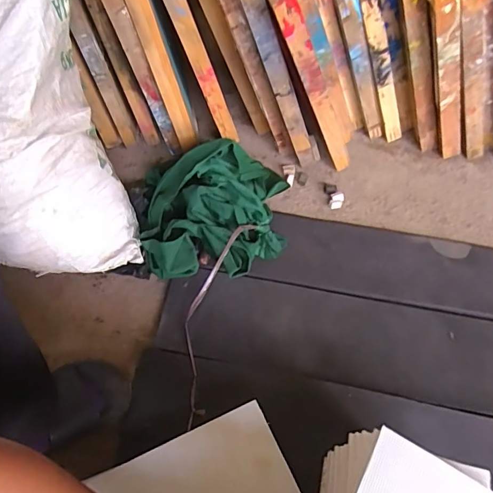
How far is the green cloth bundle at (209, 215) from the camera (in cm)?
85.3
